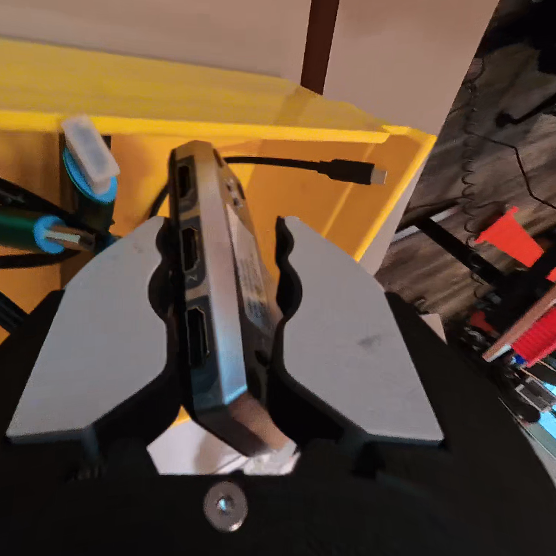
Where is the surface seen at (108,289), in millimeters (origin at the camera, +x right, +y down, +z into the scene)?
(-43, 3, 88)

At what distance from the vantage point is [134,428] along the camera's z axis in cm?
6.8

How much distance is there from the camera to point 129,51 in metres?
0.164

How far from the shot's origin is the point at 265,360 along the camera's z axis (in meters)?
0.106

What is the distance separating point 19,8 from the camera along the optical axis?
128 mm

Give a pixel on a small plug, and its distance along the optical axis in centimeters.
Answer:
[353, 173], 19.9 centimeters

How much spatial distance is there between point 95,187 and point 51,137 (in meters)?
0.119

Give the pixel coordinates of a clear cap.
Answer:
[90,166]

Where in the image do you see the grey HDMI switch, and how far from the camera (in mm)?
(213, 306), 96 mm

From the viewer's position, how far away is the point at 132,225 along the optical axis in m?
0.237

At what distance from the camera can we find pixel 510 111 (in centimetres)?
202.0

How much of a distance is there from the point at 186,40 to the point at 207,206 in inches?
4.85

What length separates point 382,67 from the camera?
0.890 feet

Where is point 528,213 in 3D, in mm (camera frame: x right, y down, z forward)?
(2088, -579, 3518)

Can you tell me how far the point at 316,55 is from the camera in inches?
9.10
